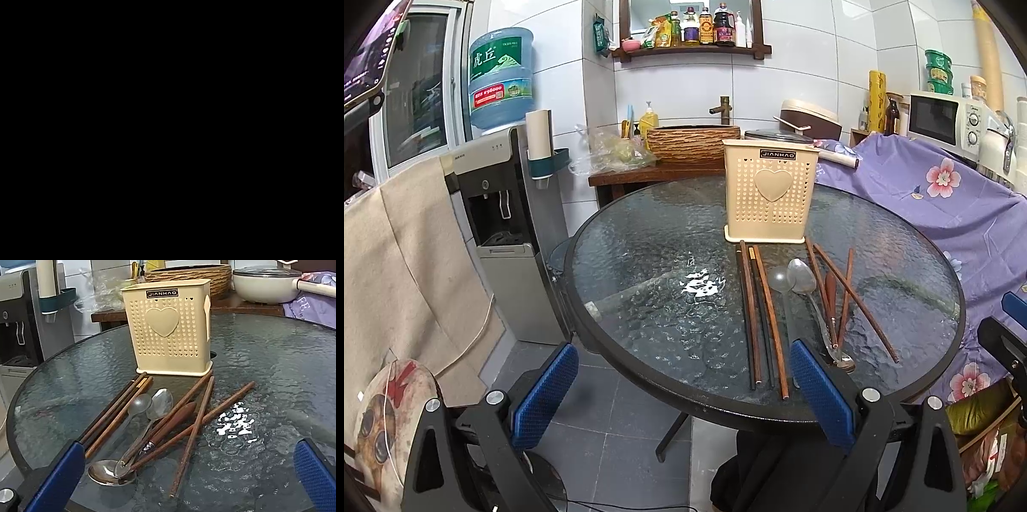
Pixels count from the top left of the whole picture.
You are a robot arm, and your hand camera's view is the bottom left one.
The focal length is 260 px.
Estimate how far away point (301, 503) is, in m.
0.194
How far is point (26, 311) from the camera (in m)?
0.874
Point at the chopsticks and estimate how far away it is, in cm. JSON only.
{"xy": [194, 426], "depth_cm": 30.5}
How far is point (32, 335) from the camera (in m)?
0.927
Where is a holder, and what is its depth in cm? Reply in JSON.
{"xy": [169, 329], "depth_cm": 42.0}
